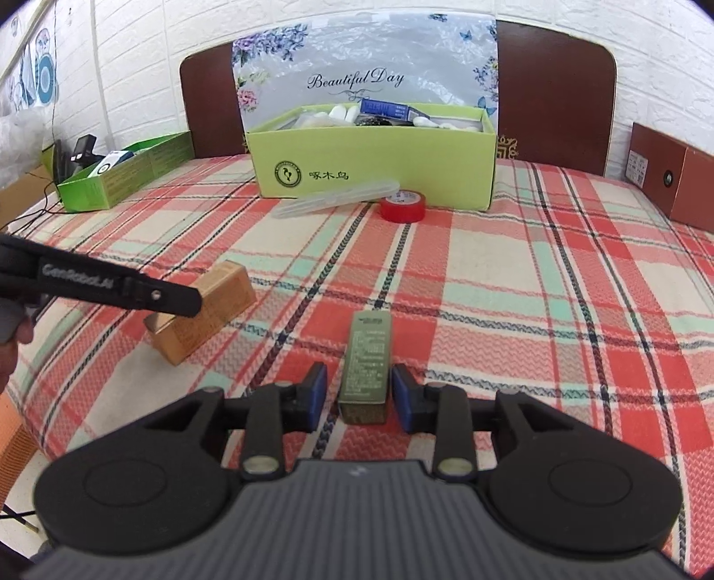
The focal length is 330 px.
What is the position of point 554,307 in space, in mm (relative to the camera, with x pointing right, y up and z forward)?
(144, -13, 212)

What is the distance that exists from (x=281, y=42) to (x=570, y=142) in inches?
20.97

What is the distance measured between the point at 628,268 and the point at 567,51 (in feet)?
1.234

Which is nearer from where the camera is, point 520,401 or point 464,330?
point 520,401

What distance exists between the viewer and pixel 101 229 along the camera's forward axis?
402 mm

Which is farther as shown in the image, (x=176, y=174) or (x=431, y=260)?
(x=176, y=174)

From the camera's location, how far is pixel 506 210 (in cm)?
33.0

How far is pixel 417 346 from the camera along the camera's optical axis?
0.195 m

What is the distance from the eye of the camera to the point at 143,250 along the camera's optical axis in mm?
325

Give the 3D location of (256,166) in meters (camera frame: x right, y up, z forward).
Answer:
(-0.121, 0.148, 0.368)

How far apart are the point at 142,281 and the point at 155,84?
790mm

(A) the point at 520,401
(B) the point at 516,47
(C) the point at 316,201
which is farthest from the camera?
(B) the point at 516,47

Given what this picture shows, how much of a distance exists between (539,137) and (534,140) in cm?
1.1

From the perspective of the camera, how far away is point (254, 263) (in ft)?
0.920

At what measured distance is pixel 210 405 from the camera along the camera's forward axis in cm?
7.9

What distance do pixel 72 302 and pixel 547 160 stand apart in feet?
2.282

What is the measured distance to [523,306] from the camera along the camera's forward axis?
8.49 inches

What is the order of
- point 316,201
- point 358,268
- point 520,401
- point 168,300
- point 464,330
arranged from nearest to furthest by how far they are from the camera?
point 520,401 → point 168,300 → point 464,330 → point 358,268 → point 316,201

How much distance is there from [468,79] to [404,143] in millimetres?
261

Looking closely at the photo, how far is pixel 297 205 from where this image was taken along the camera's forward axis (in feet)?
1.152

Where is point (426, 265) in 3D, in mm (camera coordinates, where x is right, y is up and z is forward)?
(56, 19, 262)

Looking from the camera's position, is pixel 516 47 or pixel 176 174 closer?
pixel 516 47

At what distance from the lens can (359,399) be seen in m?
0.130
